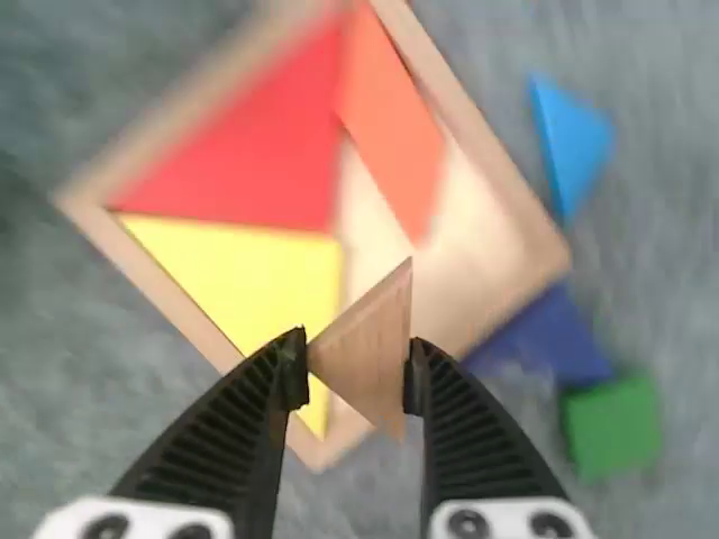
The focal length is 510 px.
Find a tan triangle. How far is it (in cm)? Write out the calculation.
Location: (371, 336)
Edge pixels: (312, 340), (408, 347)
Apparent span = √((408 - 312)² + (347 - 340)²) = 96 px
Physical span ≈ 2.4 cm
Depth = focal length · physical span / apparent span = 510 · 2.4 / 96 = 12.8 cm
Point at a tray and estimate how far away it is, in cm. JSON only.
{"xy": [85, 207], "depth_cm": 15.9}
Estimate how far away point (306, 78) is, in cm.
16.4
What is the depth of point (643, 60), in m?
0.184
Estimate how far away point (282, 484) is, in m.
0.189
